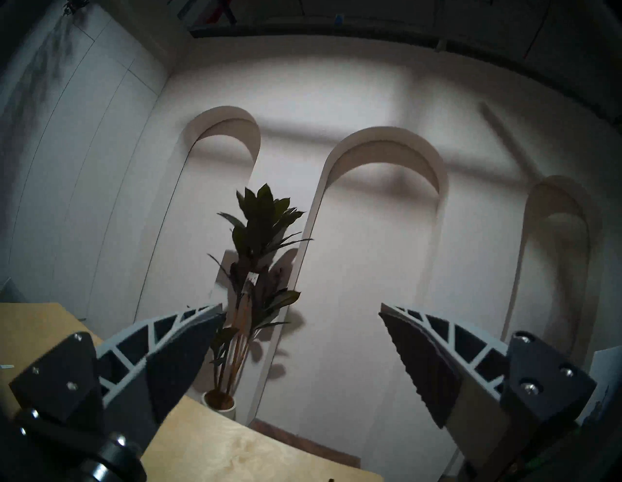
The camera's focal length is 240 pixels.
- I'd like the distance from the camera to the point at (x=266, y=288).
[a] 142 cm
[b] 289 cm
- a
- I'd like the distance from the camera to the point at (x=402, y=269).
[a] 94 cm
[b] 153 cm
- b
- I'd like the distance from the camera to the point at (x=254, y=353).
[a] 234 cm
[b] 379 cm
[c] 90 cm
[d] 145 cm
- d
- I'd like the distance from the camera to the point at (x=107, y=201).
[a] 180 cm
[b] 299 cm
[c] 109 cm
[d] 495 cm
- a
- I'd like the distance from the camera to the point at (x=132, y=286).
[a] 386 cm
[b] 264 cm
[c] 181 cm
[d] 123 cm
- c
